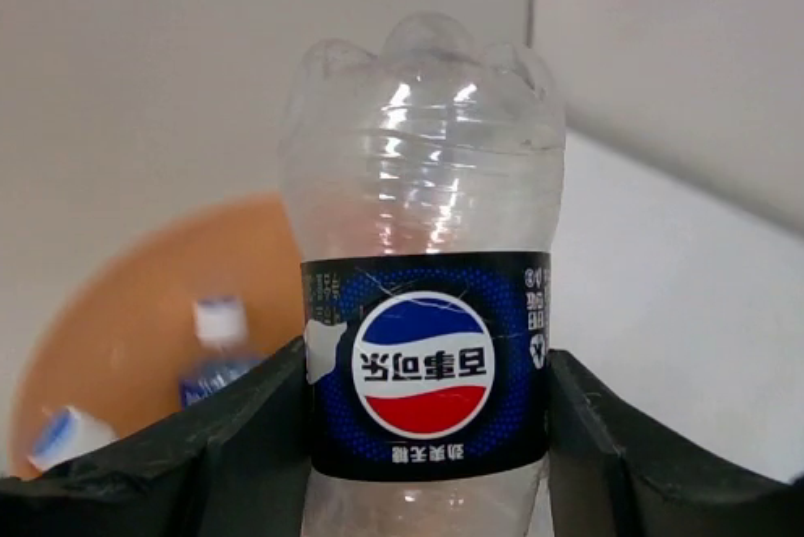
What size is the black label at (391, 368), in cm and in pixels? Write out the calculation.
Physical span ≈ 4.7 cm
Opposite edges: (308, 372), (545, 363)
Span in the image = √((545 - 308)² + (372 - 363)²) = 237 px
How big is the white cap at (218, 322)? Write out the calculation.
Physical span ≈ 3.0 cm
Opposite edges: (194, 324), (244, 320)
Span in the image = √((244 - 194)² + (324 - 320)²) = 50 px
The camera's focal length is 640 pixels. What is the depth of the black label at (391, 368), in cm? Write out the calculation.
Depth = focal length · physical span / span in the image = 640 · 4.7 / 237 = 12.7 cm
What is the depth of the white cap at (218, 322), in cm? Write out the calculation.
Depth = focal length · physical span / span in the image = 640 · 3.0 / 50 = 38.4 cm
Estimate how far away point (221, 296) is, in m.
0.408
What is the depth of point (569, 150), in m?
0.772
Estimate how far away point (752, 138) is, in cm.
65.7
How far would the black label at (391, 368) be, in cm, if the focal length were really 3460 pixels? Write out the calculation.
Depth = focal length · physical span / span in the image = 3460 · 4.7 / 237 = 68.6 cm
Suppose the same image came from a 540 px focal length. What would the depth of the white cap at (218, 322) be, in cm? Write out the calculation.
Depth = focal length · physical span / span in the image = 540 · 3.0 / 50 = 32.4 cm
